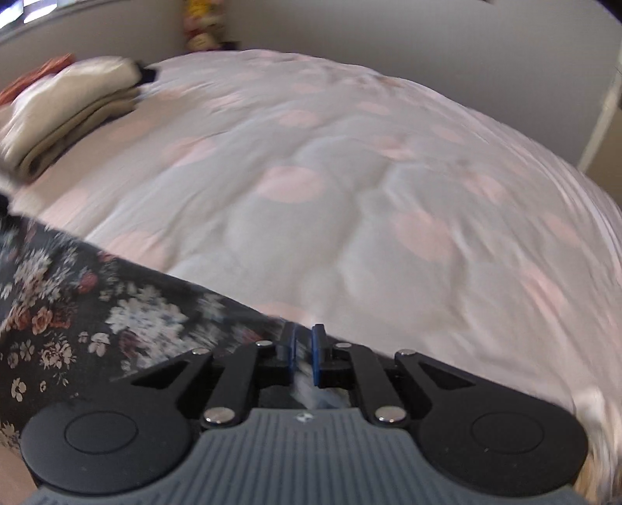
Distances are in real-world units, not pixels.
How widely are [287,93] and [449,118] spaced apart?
353mm

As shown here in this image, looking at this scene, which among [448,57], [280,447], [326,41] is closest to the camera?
[280,447]

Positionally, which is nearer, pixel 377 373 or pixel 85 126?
pixel 377 373

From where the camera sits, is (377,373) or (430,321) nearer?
(377,373)

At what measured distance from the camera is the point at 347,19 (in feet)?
3.75

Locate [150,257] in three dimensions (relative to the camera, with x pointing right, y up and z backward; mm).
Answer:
(-131, 4, -219)

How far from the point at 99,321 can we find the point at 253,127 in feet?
1.06

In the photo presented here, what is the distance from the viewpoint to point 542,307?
217mm

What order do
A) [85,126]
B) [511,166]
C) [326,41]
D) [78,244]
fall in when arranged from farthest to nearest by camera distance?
[326,41] → [511,166] → [85,126] → [78,244]

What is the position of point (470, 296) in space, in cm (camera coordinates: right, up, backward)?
(14.0, -2.9, -22.2)

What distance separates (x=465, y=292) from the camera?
0.22 metres

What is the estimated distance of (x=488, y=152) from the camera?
438mm

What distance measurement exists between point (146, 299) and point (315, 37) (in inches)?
67.44

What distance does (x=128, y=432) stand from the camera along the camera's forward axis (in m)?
0.04

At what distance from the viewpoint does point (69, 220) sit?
0.24 metres

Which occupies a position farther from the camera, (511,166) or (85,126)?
(511,166)

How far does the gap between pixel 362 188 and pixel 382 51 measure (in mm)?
1393

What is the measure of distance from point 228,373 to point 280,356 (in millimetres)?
25

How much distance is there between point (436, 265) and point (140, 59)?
197.0 cm

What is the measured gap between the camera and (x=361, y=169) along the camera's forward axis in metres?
0.33

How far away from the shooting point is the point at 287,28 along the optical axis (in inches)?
51.52

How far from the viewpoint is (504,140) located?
1.708 ft

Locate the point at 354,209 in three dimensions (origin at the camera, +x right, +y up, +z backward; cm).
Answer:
(4.6, 5.1, -27.9)
